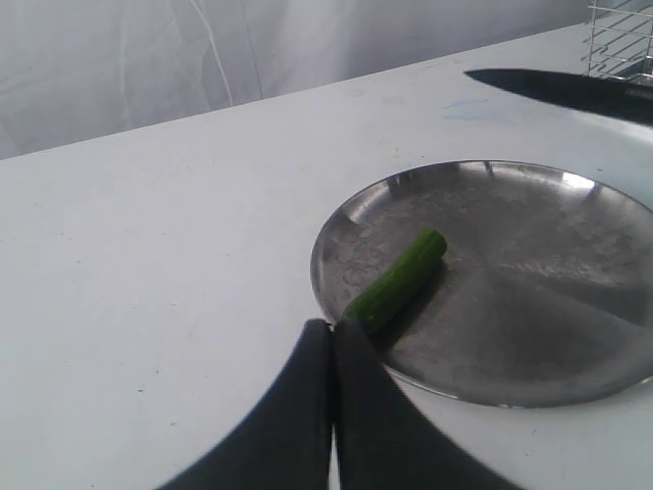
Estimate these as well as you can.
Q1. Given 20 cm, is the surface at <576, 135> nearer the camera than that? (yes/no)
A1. No

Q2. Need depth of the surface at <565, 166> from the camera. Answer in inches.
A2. 19 in from the camera.

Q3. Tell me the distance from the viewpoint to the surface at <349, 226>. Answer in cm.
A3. Estimated at 42 cm.

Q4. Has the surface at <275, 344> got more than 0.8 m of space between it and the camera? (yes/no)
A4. No

